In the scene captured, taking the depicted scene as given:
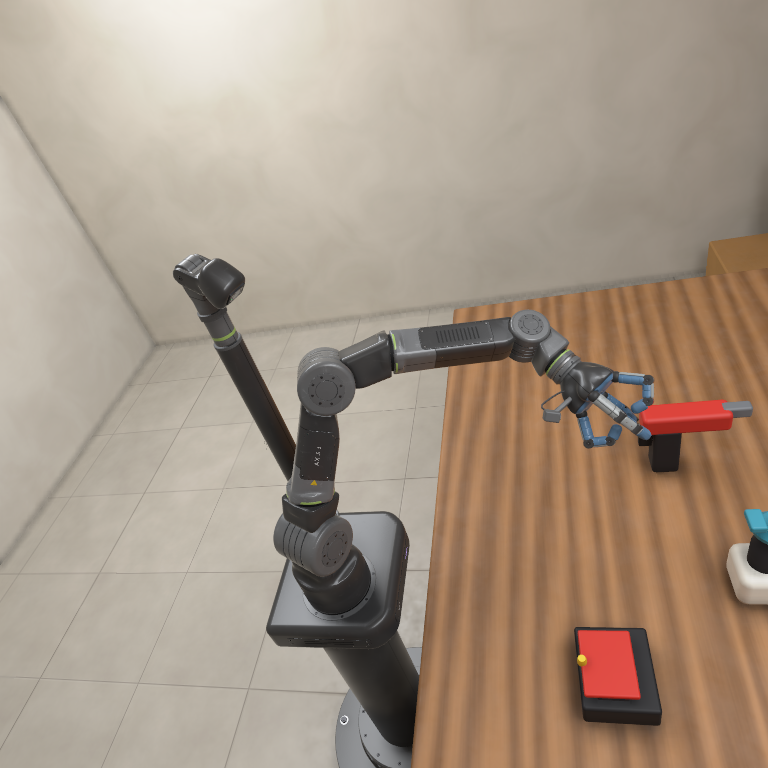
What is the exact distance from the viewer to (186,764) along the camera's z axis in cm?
186.1

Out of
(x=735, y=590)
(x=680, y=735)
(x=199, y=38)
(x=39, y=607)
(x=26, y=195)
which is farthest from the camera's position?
(x=26, y=195)

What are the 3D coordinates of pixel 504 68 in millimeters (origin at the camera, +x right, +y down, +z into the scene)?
(542, -1419, 2611)

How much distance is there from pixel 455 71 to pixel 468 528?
220.6cm

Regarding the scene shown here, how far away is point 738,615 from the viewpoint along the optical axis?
1.03m

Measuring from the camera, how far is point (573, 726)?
96.8cm

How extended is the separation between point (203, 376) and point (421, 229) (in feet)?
5.24

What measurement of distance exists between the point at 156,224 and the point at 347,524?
2.88 metres

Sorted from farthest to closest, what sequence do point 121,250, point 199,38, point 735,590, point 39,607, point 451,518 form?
point 121,250
point 199,38
point 39,607
point 451,518
point 735,590

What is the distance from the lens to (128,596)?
7.992ft

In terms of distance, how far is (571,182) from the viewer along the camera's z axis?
290.2 cm

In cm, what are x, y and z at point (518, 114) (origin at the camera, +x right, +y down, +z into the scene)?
(63.2, -126.7, 272.9)

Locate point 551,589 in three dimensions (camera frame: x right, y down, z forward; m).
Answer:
(0.334, 0.410, 1.157)

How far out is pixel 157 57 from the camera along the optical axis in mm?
2790

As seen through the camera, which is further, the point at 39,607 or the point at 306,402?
the point at 39,607

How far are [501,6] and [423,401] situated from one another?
5.803 feet

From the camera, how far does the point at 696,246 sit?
302.7cm

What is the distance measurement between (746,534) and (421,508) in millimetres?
1393

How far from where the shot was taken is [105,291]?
3.62 metres

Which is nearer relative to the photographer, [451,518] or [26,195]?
[451,518]

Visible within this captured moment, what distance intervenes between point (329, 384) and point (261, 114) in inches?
94.75

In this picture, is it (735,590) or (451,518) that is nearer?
(735,590)

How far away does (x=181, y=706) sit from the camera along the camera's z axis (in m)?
2.01
